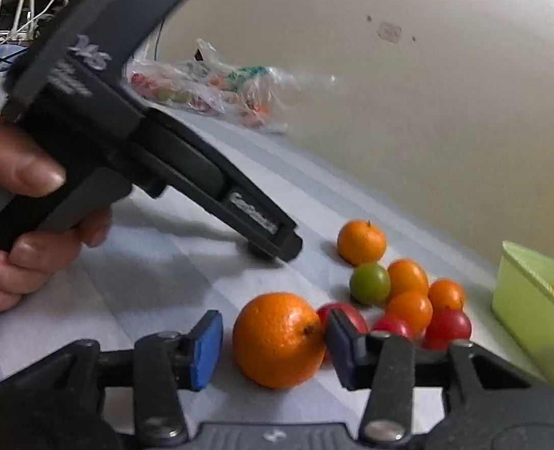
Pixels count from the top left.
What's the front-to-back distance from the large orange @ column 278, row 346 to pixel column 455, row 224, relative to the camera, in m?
0.346

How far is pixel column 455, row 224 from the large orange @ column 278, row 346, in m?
0.425

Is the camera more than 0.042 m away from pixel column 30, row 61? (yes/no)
Yes

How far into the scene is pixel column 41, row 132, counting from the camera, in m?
0.126

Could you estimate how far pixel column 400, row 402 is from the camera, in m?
0.063

